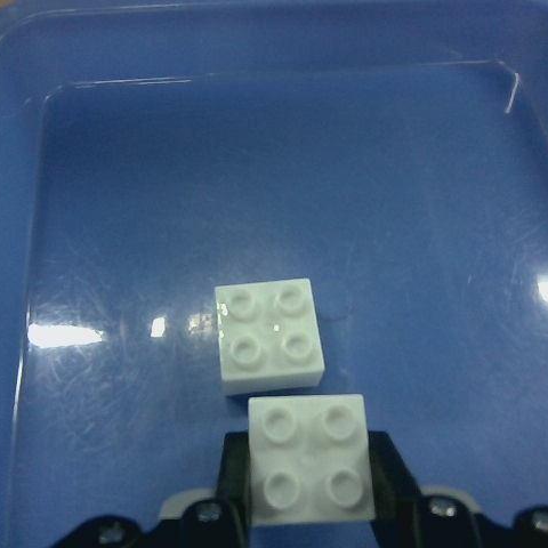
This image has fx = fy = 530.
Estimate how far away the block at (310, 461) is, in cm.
13.6
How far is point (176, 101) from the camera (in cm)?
23.6
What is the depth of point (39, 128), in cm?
22.6
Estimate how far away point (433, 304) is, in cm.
19.6
